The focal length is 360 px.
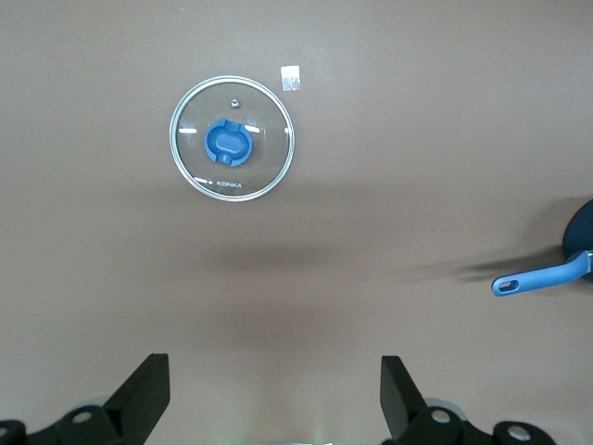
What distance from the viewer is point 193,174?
51.1 centimetres

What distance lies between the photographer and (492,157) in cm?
53.6

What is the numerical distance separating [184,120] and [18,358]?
0.47 meters

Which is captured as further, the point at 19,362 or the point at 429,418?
the point at 19,362

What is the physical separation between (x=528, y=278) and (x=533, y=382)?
296 millimetres

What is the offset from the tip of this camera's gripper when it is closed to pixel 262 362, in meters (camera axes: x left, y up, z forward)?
(0.052, -0.169, 0.449)

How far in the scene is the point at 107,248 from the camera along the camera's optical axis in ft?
1.75

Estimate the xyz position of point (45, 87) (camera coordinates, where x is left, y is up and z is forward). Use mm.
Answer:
(331, 181, 465)

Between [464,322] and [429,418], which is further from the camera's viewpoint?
[464,322]

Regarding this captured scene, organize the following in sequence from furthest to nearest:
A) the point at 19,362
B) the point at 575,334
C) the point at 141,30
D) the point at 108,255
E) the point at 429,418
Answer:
the point at 575,334, the point at 19,362, the point at 108,255, the point at 141,30, the point at 429,418

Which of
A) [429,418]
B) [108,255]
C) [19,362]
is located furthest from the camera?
[19,362]

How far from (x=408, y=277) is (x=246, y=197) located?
0.953 ft

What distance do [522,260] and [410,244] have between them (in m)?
0.20

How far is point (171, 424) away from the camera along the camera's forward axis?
2.093ft

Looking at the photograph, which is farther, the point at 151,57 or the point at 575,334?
the point at 575,334

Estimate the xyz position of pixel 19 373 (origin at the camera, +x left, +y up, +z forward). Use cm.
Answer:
(46.0, -24.1, 58.6)

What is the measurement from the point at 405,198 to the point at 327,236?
0.13 m

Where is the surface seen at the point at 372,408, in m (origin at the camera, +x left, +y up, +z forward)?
(-0.136, -0.335, 0.659)

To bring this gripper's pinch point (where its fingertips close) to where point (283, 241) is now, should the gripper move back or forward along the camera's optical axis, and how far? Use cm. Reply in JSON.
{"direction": "forward", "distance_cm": 38.7}

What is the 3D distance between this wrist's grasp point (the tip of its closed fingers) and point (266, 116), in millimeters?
396

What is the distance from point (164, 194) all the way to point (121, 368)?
0.31 metres

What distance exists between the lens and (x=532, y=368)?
65.9 centimetres

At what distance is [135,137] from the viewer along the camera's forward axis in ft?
1.61

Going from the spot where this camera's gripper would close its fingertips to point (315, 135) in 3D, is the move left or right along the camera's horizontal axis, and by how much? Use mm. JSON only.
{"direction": "right", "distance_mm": 33}

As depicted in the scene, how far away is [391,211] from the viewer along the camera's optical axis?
550mm

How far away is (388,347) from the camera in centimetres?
62.2

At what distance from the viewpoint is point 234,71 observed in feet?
1.56
